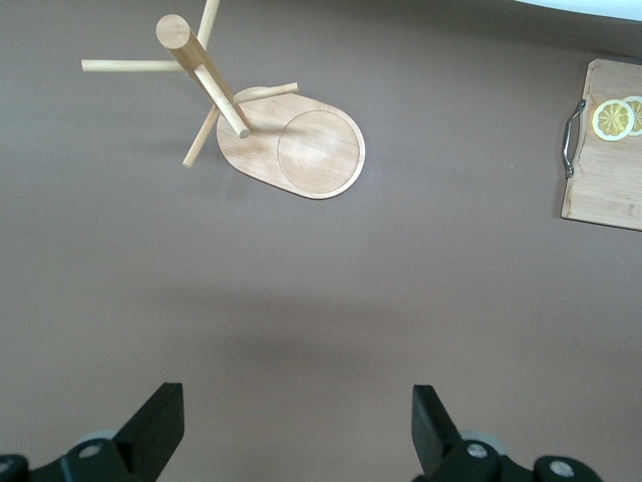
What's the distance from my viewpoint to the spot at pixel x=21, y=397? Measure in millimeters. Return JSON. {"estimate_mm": 583}
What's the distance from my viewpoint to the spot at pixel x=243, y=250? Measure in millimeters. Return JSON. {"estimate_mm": 580}
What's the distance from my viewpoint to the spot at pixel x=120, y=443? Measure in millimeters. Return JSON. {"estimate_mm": 113}
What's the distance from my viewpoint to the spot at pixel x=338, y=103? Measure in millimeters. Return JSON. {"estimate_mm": 568}
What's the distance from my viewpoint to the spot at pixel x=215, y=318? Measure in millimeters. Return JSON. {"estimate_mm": 586}
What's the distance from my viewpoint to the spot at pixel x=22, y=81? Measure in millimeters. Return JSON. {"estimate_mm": 548}
